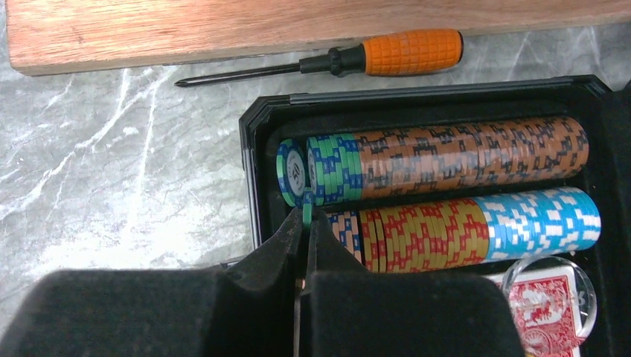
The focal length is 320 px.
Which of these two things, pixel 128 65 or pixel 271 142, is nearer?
pixel 271 142

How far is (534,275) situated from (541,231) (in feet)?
0.120

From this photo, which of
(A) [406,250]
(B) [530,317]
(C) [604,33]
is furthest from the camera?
(C) [604,33]

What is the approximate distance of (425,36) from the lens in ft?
0.677

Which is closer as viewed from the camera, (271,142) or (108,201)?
(271,142)

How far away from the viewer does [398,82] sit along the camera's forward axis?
224mm

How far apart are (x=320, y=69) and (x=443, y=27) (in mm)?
89

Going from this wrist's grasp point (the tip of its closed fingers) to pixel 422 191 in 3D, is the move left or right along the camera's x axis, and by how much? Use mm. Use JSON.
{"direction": "right", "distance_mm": 64}

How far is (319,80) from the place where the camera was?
22.0 cm

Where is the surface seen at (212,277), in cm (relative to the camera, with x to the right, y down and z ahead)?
(-1.1, 1.0, 3.3)

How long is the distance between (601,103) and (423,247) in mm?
135

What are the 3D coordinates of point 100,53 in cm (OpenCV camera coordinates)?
(-13.5, -7.6, 19.6)

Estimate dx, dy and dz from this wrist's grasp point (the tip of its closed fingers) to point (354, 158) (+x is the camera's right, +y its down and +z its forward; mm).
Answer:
(23, -28, 23)

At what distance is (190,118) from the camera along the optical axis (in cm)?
21.0

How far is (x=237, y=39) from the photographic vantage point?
0.672 ft

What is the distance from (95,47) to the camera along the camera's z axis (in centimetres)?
19.5

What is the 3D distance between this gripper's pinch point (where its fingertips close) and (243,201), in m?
0.076

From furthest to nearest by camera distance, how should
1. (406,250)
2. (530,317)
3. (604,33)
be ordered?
(604,33) → (530,317) → (406,250)

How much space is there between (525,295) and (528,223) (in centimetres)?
5.1

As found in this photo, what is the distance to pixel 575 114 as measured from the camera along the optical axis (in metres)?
0.191

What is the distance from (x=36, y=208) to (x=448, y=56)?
275 millimetres

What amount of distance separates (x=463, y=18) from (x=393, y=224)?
0.511 ft

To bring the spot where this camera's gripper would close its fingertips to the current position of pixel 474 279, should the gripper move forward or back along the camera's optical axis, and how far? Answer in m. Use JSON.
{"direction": "back", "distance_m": 0.116}

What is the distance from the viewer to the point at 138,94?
0.681 feet

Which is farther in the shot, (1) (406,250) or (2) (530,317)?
(2) (530,317)

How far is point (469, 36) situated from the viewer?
229 mm

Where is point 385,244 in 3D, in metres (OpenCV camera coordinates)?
(0.034, 0.036, 0.171)
